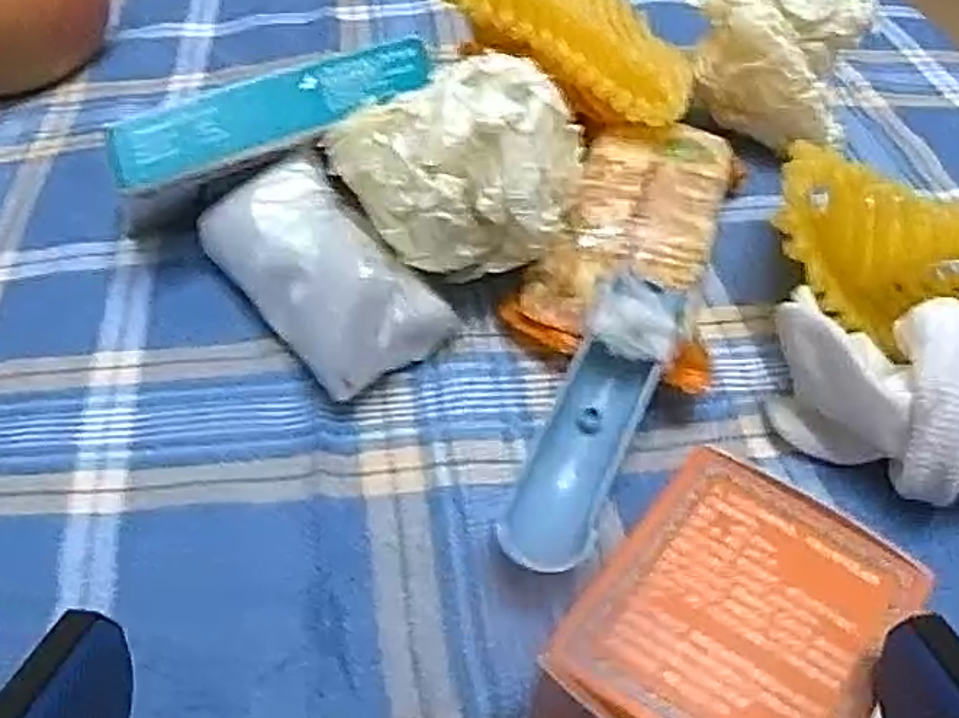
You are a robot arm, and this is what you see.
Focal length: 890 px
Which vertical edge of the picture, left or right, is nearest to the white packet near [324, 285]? Left.
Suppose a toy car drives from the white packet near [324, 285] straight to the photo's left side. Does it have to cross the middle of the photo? No.
